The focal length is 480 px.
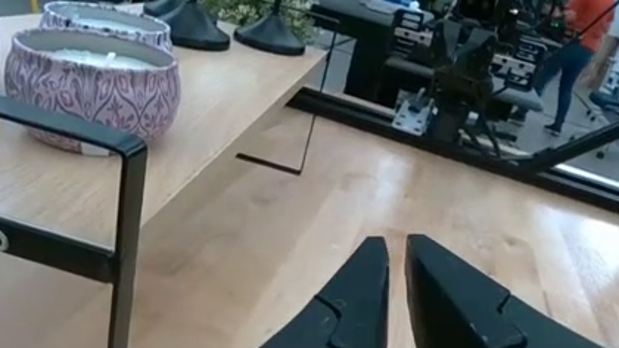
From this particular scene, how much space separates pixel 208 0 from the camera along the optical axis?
2.098 ft

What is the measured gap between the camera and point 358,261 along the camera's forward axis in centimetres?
9.0

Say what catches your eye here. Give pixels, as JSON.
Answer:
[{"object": "orange shirt", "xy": [587, 8]}]

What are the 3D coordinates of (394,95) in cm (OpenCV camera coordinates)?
(19.6, -18.1, 108.5)

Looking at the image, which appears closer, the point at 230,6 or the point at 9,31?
the point at 9,31

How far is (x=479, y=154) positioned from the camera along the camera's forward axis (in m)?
0.729

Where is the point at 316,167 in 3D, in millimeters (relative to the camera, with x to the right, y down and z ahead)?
(9, -8, 590)

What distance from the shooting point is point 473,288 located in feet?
0.248

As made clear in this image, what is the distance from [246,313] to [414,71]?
0.829 m

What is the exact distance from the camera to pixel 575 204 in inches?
26.75

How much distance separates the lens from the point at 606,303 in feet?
1.482

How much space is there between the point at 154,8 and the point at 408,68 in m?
0.710

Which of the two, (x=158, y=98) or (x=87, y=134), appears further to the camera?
(x=158, y=98)

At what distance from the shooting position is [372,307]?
0.071 metres

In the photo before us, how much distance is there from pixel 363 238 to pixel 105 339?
0.246 m

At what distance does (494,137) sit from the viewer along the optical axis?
738 millimetres

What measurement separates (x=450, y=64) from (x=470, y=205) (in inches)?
7.02
